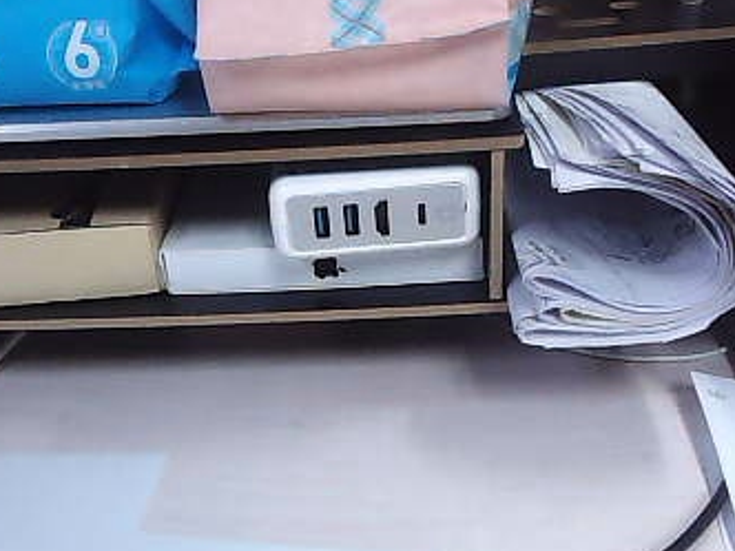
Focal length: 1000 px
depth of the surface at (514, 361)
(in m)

0.425 meters

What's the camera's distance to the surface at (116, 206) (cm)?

40.4 centimeters

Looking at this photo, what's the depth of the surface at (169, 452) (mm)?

381 millimeters

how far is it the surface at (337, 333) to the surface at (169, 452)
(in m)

0.105 meters

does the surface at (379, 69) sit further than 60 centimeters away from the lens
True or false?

false

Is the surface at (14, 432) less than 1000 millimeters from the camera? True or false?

true

